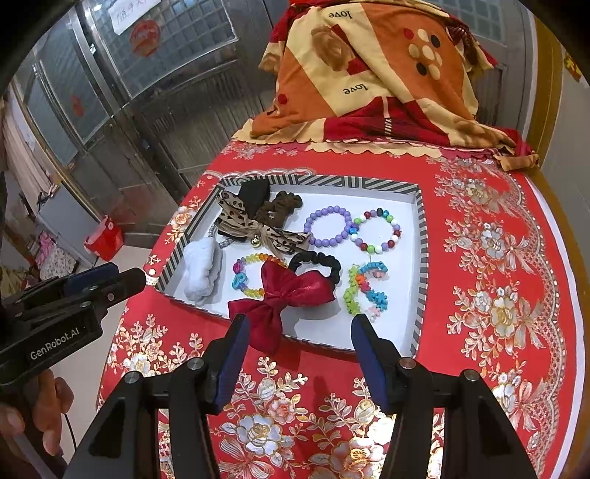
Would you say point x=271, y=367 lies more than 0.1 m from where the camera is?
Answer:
yes
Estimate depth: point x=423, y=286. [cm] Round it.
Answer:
20 cm
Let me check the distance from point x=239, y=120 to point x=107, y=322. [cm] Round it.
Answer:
185 cm
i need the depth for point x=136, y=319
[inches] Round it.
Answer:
12 in
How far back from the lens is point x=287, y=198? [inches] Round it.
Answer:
13 in
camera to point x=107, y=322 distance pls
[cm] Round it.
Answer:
138 cm
